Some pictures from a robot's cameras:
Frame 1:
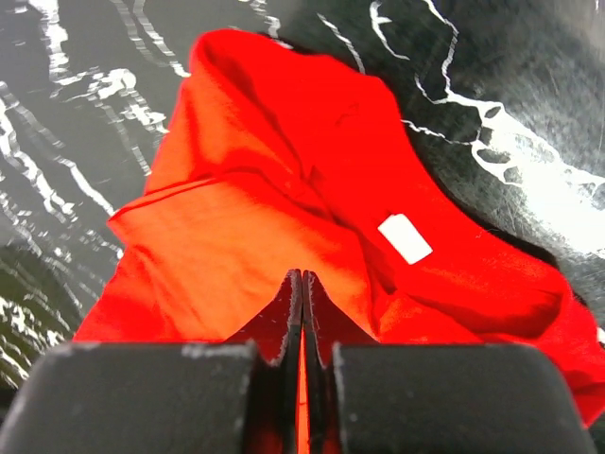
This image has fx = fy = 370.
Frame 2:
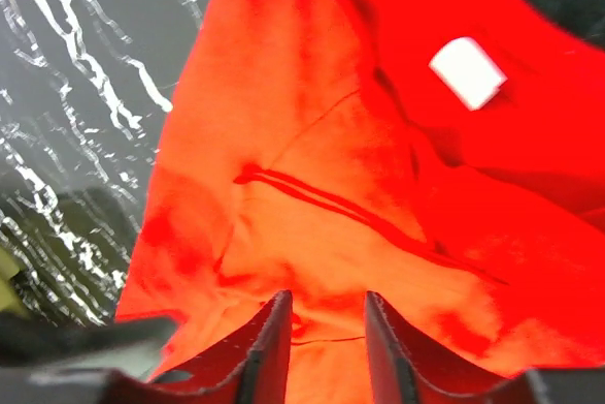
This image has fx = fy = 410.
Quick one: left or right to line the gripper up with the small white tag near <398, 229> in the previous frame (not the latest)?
Right
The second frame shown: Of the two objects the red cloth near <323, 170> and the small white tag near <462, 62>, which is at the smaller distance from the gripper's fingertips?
The red cloth
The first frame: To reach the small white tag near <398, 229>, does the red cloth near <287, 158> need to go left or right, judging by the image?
Right
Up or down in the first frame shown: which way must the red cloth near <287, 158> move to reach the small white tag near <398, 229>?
Down
